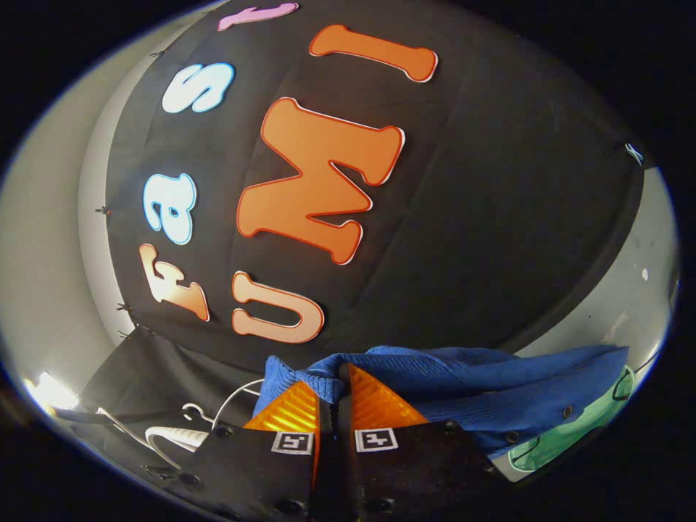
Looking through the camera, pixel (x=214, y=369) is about 81.1 cm away.
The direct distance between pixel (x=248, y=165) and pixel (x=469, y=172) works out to 50.8 cm.
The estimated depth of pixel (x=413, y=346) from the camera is 74.9 cm.
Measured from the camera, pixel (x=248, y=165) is 45.7 cm away.
